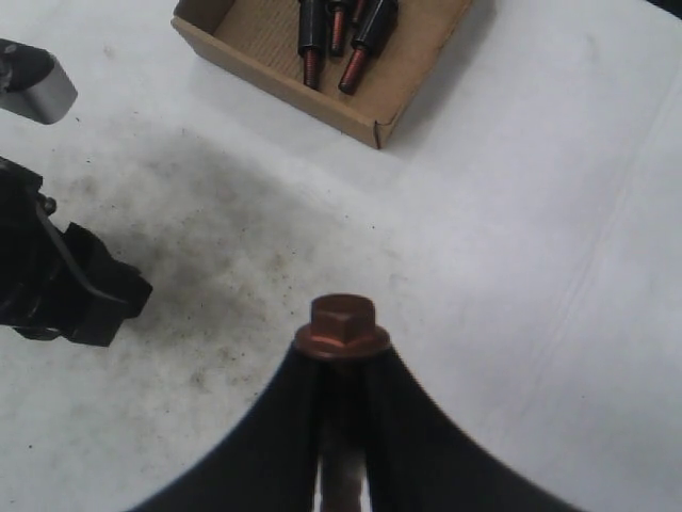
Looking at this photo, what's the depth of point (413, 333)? 31.0 cm.
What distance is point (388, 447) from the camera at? 7.8 cm.
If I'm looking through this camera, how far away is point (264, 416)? 8.3 cm.
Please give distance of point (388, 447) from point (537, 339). 24.8 cm.
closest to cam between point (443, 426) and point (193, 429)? Point (443, 426).
